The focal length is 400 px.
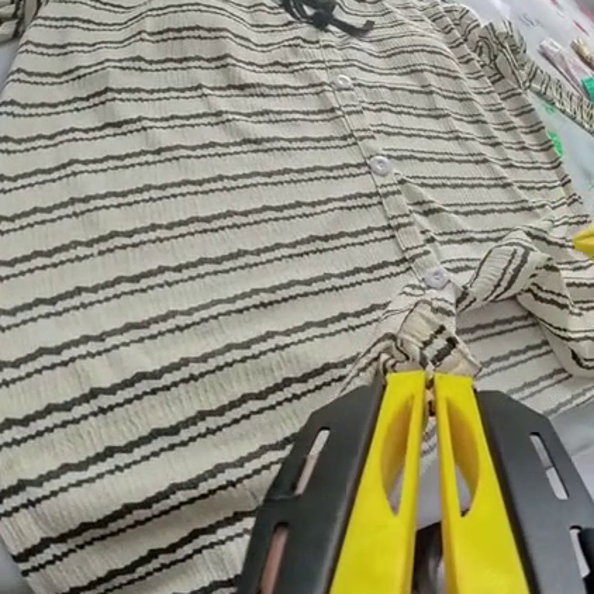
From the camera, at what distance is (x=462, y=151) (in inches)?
15.88

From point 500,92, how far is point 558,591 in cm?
62.5

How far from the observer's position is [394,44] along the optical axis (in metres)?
0.444

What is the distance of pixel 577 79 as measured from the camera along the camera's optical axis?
69.5 centimetres

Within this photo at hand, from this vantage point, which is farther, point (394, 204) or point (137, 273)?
point (394, 204)

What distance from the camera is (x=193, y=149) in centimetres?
30.6

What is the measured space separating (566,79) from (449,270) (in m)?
0.754

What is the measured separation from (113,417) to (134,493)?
0.042 meters

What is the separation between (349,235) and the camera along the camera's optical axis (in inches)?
12.27

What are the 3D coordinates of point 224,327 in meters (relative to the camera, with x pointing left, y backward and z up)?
(0.045, -0.252, -0.018)

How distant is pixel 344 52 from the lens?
0.411 metres

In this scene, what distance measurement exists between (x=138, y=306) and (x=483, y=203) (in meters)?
0.330

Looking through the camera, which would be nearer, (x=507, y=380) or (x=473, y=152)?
(x=507, y=380)

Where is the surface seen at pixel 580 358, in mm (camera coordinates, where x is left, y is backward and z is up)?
(-264, -303, -51)

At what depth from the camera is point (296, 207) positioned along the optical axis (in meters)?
0.309

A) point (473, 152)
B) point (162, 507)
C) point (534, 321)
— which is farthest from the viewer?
point (473, 152)

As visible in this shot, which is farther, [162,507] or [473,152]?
[473,152]

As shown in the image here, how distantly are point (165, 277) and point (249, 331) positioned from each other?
0.213 feet

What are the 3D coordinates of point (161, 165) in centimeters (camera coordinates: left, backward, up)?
(10.4, -29.3, 9.7)

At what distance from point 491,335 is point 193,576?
287 mm

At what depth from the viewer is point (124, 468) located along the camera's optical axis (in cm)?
20.3

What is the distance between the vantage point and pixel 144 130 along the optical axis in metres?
0.301

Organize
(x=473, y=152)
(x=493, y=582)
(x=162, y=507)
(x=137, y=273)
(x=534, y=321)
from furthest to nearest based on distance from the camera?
(x=473, y=152) → (x=534, y=321) → (x=137, y=273) → (x=162, y=507) → (x=493, y=582)
